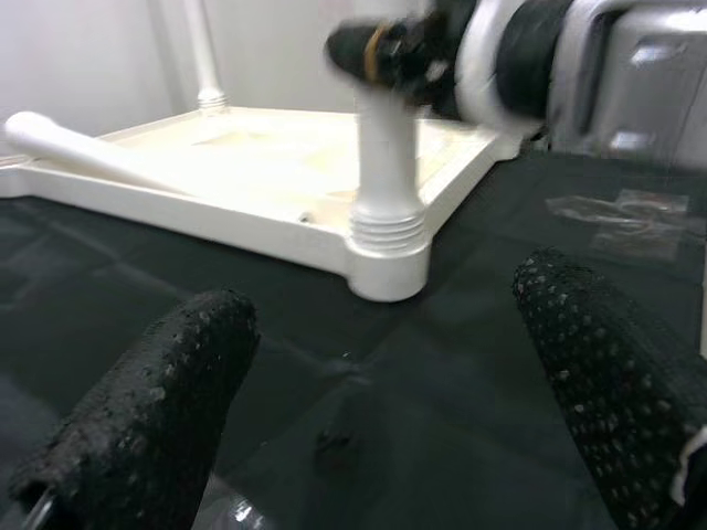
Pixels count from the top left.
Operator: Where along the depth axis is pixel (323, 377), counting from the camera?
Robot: 10.0 in
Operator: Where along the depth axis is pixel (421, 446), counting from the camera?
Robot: 8.2 in
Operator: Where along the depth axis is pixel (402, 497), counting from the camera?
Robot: 7.3 in
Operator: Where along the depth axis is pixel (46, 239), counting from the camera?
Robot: 17.2 in
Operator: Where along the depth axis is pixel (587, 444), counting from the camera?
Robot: 2.8 in
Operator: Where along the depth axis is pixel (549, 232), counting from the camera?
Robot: 16.1 in
